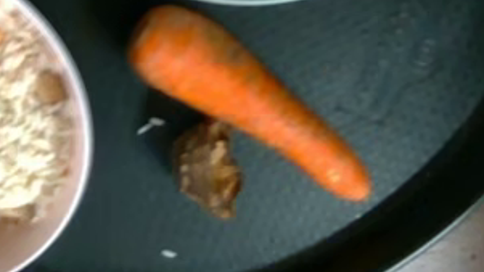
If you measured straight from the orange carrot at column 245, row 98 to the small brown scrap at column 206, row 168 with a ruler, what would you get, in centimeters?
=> They're about 3.5 centimeters apart.
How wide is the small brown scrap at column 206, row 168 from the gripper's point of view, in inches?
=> About 1.0 inches, judging by the image.
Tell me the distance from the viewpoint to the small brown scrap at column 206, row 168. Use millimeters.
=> It's 216 millimeters away.
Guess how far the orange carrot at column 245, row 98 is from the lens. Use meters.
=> About 0.197 meters.
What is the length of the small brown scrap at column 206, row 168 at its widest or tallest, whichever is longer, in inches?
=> I'd guess 1.5 inches.
